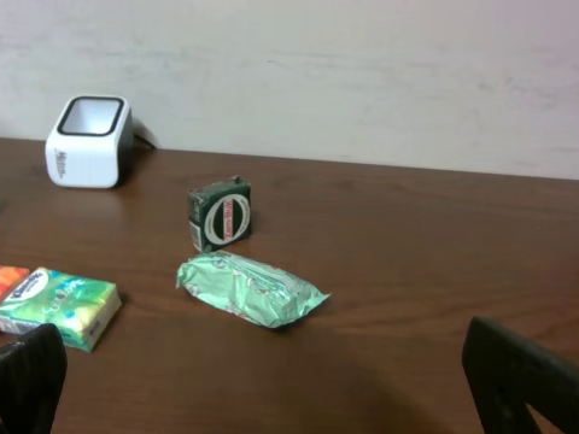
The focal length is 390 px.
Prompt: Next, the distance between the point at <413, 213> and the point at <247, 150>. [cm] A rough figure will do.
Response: ~26 cm

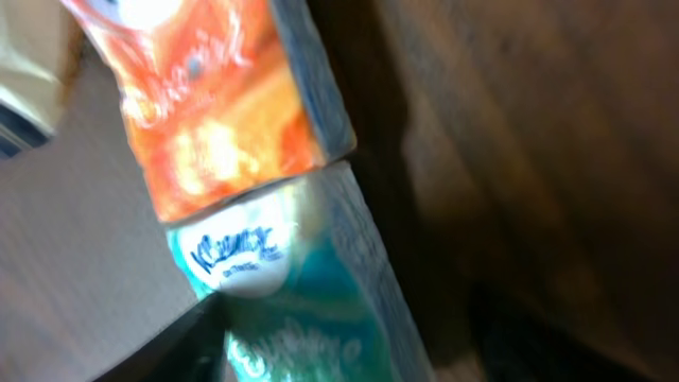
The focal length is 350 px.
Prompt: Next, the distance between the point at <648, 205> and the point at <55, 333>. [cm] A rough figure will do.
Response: ~24 cm

